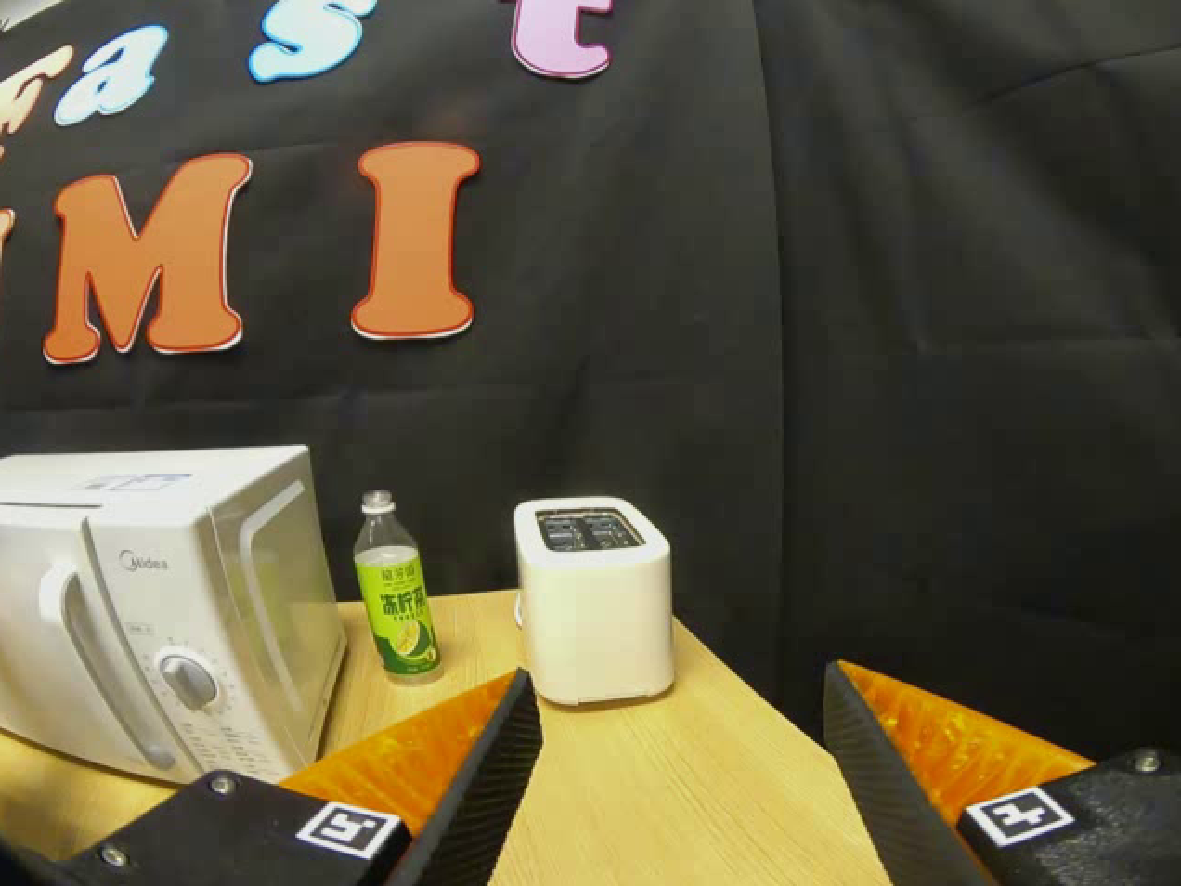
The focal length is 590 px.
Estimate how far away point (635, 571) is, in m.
0.437
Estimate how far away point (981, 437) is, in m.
0.651
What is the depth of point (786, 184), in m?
0.916
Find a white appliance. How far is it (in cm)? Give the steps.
Location: (595, 554)
Edge pixels: (519, 603), (670, 595)
Size in the image = √((670 - 519)² + (603 - 595)²) = 151 px
Real size ≈ 11.8 cm
Distance = focal length · real size / size in the image = 590 · 11.8 / 151 = 46.1 cm
